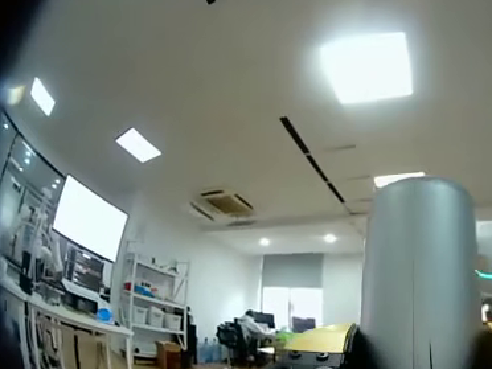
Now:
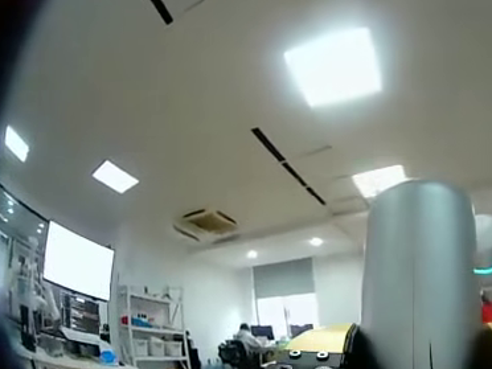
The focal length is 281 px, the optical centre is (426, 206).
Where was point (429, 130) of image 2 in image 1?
[454, 140]
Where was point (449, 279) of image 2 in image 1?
moved
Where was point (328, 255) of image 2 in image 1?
[340, 254]
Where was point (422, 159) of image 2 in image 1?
[443, 168]
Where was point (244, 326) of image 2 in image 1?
[248, 312]
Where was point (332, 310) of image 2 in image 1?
[337, 307]
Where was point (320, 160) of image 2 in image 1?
[344, 158]
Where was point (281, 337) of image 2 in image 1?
[281, 327]
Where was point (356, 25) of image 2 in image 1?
[393, 29]
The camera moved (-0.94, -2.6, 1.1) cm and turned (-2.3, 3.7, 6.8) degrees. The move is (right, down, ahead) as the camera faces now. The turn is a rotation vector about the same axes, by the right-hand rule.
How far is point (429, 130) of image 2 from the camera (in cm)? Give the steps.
In image 1: (454, 140)
Lens distortion: small
Without the rotation = (454, 140) rotated by (2.3, -3.7, -6.8) degrees = (427, 126)
Disparity in y = 126 − 130 = -4 px, too small to triangulate
Depth by eye ≈ 274.6 cm
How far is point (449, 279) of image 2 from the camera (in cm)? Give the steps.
In image 1: it moved, so can't triangulate
Depth by eye ≈ 9.1 cm
